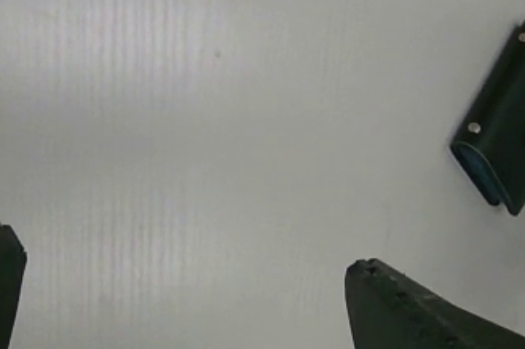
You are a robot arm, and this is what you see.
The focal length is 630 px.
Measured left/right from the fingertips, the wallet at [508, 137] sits 19.5 centimetres right.
